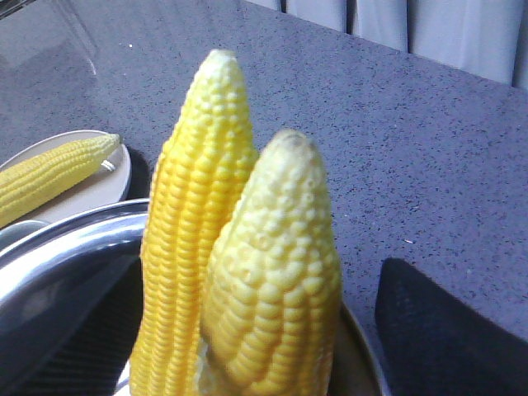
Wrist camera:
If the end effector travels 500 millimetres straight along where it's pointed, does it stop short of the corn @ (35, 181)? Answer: no
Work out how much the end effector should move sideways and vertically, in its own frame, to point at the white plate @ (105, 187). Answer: left by 15.7 centimetres, then down by 8.2 centimetres
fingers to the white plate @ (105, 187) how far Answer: 33.9 centimetres
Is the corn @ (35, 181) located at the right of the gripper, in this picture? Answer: no
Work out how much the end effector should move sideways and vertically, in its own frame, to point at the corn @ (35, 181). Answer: left by 21.9 centimetres, then down by 7.1 centimetres
